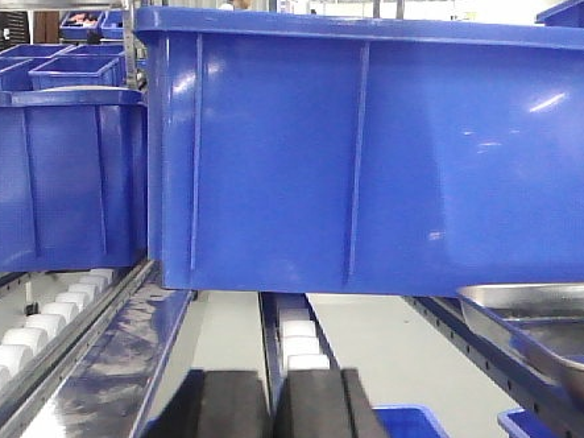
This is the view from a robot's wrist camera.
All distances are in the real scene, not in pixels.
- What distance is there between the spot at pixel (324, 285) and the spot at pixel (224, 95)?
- roughly 5.5 inches
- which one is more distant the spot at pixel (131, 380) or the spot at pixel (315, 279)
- the spot at pixel (315, 279)
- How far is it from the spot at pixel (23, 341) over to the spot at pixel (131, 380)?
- roughly 5.4 inches
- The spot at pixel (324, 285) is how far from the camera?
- roughly 16.9 inches
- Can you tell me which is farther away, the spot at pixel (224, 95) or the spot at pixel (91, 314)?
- the spot at pixel (91, 314)
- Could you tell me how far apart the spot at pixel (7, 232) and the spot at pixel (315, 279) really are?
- roughly 13.2 inches
